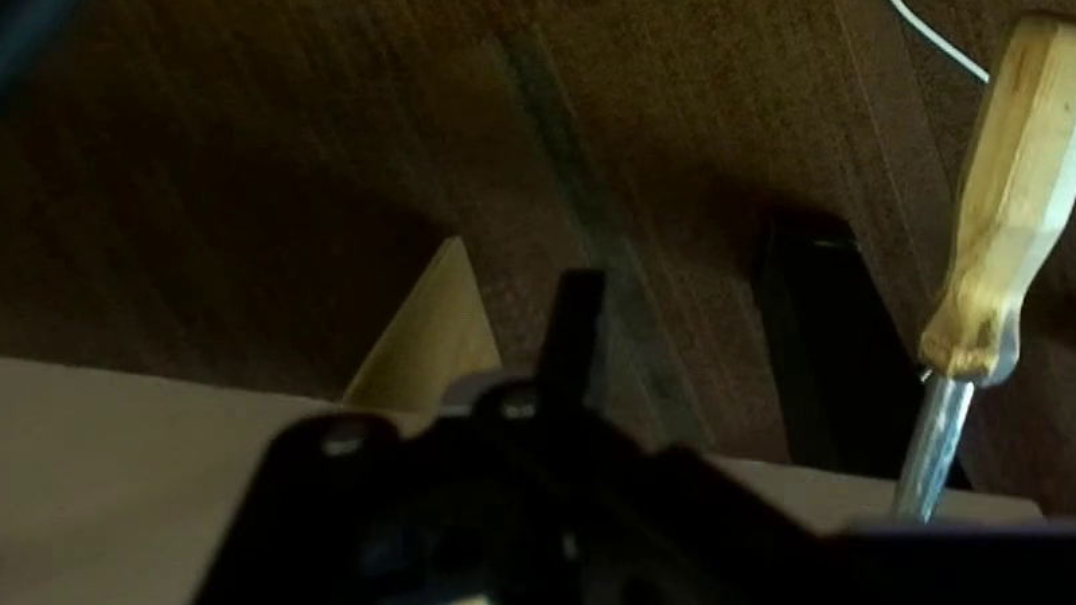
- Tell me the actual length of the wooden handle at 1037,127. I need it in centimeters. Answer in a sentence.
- Lengthwise, the wooden handle at 1037,127 comes in at around 12 cm.
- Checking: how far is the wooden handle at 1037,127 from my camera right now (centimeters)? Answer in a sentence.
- From the viewpoint of this photo, the wooden handle at 1037,127 is 30 cm away.
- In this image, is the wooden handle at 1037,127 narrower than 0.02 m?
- no
